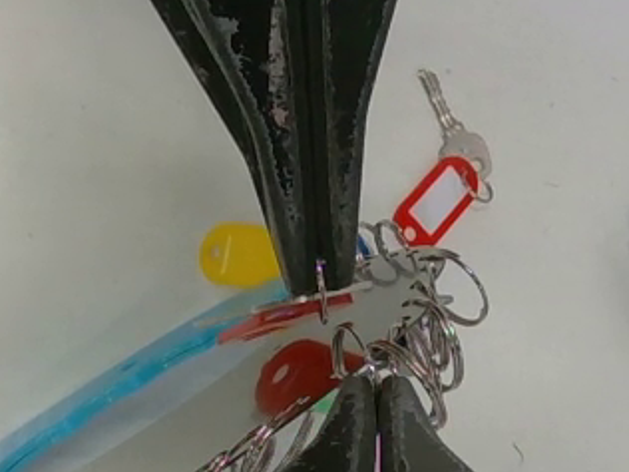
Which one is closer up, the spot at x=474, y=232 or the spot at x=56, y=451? spot at x=56, y=451
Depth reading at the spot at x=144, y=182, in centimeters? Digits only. 27.8
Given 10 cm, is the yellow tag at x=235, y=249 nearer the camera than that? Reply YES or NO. NO
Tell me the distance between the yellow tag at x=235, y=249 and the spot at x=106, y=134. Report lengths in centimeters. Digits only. 5.9
